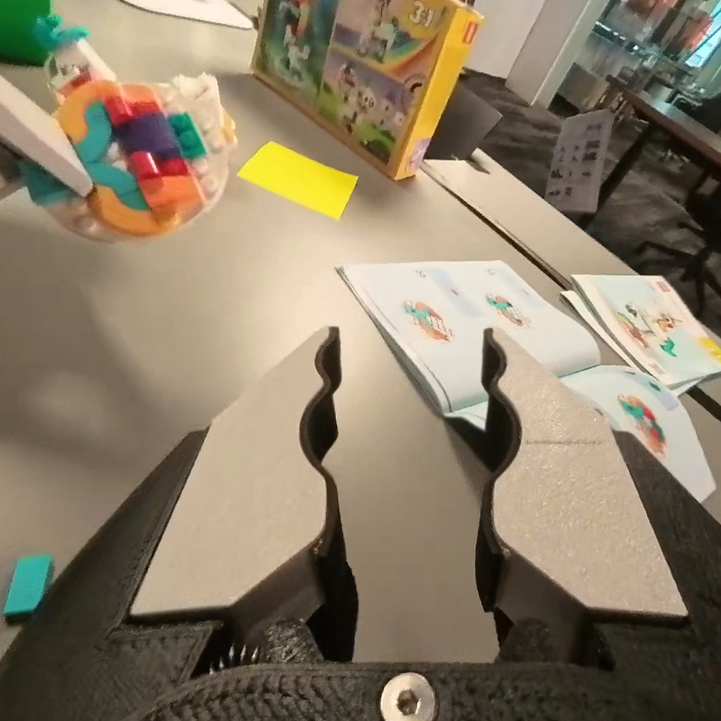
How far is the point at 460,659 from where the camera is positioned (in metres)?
0.17

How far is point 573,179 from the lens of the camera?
219.6cm

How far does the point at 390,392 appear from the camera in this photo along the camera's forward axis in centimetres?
25.5

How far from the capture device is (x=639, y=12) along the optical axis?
451.7 centimetres

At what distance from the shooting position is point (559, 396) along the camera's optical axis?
0.325 ft

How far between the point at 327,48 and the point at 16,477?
42.5cm

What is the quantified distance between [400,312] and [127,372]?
15.9cm

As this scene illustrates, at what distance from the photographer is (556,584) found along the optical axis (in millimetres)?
62

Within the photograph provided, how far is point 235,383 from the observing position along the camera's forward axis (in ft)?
0.74

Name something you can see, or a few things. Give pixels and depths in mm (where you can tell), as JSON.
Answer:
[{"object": "open instruction booklet", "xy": [472, 323]}, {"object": "lego box", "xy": [361, 41], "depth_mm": 416}, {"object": "yellow note", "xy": [297, 186], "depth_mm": 376}, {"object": "build", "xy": [141, 164], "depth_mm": 164}]

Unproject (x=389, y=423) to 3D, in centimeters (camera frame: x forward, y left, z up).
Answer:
(23.9, -1.6, -3.2)

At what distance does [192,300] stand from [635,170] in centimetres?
551.0

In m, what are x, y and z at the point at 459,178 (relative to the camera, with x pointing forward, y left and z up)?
(0.523, -0.114, 0.201)

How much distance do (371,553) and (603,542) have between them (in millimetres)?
134

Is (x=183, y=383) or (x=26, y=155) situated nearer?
(x=26, y=155)

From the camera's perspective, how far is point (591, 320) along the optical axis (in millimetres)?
393

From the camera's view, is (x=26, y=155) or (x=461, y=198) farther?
(x=461, y=198)

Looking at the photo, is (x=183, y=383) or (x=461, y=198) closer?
(x=183, y=383)
